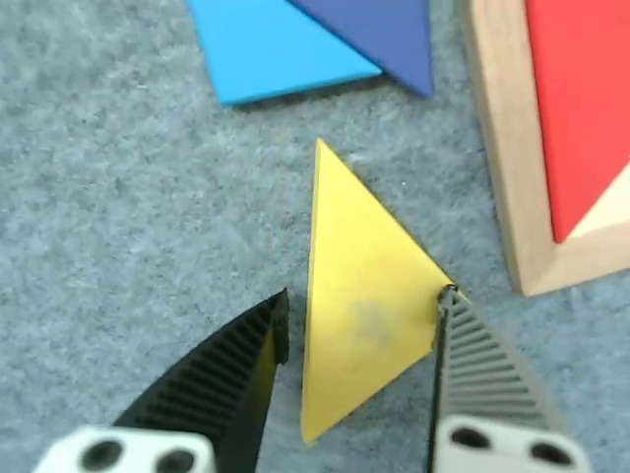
Report the depth value at pixel (471, 22). Answer in inches. Answer in a sentence.
=> Its depth is about 3.7 in.
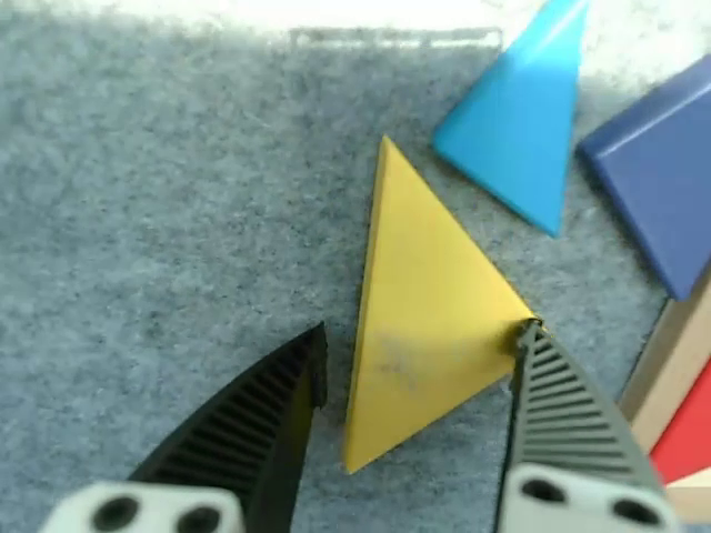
Report the depth value at the yellow triangle near (428, 322). Answer in inches. Answer in a sentence.
=> Its depth is about 4.8 in.
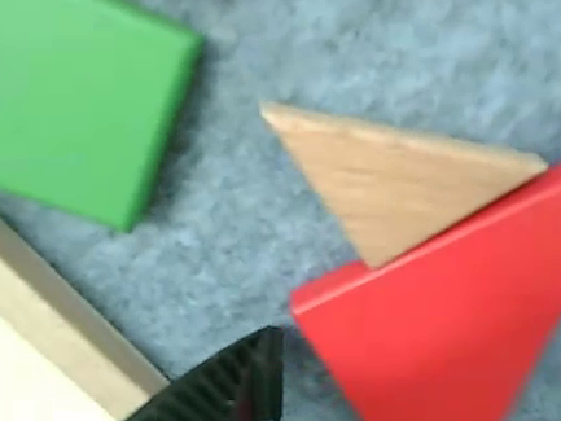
Report the depth value at the red triangle near (459, 332). Answer in inches. Answer in a sentence.
=> Its depth is about 4.3 in.
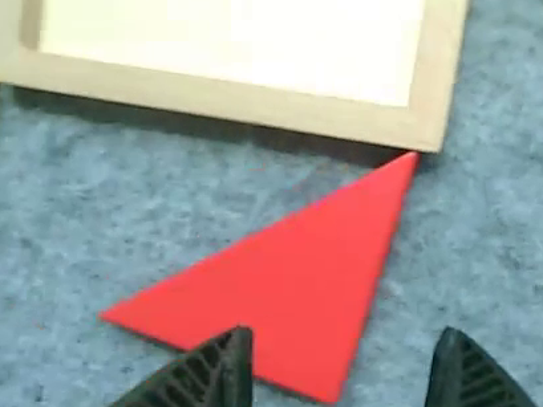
Report the depth value at the square wooden tray near (433, 73). Answer in inches. Answer in a sentence.
=> Its depth is about 5.6 in.
